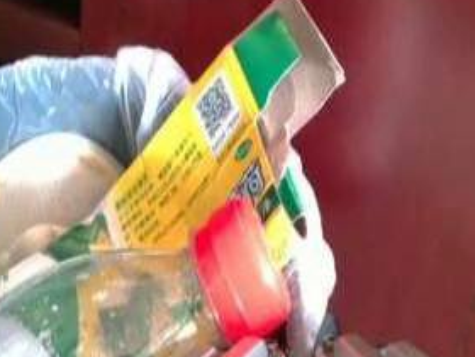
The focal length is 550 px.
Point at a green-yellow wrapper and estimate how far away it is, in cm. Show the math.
Location: (204, 141)
Edge pixels: (171, 114), (276, 201)
Apparent size = √((276 - 171)² + (201 - 114)²) = 136 px
True size ≈ 5.4 cm
Distance from the camera = focal length · true size / apparent size = 550 · 5.4 / 136 = 21.8 cm
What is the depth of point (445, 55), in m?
0.435
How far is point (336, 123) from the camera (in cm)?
47.9
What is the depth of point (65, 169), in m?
0.249
